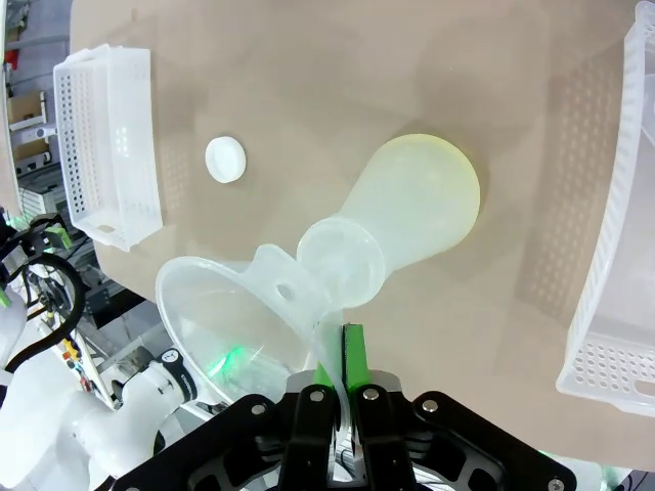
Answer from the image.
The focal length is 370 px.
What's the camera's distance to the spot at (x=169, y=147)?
45.5 centimeters
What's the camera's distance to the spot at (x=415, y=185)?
23.6 centimeters
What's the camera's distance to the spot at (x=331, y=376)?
11.2 centimeters
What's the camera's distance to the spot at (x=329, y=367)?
11.4 centimeters
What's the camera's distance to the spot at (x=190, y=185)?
46.0 centimeters
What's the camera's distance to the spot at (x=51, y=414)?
228.4 centimeters
